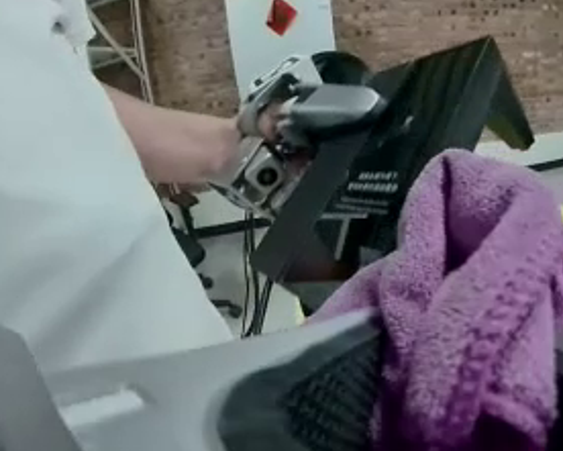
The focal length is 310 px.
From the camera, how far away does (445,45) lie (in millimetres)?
1673

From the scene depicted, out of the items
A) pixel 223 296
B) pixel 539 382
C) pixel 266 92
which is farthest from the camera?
pixel 223 296

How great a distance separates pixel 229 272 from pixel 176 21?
5.226 feet

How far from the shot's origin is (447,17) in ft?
5.181

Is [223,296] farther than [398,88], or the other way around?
[223,296]

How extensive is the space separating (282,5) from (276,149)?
1373 millimetres

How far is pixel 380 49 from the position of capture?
69.92 inches

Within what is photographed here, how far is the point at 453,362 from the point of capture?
0.208 ft

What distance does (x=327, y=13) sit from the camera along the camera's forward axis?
4.182ft

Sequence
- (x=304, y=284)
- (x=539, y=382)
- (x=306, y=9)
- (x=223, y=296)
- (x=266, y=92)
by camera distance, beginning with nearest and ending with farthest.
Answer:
(x=539, y=382), (x=304, y=284), (x=266, y=92), (x=306, y=9), (x=223, y=296)

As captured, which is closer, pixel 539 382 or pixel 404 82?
pixel 539 382

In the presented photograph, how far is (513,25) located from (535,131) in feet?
2.974

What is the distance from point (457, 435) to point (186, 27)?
93.30 inches

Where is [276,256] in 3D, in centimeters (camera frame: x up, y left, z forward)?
(-1.8, 0.3, 19.4)

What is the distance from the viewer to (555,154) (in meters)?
1.820

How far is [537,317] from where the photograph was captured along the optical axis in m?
0.055

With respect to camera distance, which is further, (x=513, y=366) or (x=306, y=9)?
(x=306, y=9)

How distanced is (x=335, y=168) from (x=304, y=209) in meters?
0.032

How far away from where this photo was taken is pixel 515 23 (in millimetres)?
1470

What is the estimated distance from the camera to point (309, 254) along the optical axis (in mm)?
179

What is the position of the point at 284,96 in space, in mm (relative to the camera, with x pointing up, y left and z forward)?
(111, 3, 272)

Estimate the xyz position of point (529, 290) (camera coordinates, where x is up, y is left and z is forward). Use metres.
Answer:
(-0.018, -0.053, 0.056)

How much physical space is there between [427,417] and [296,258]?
0.119m
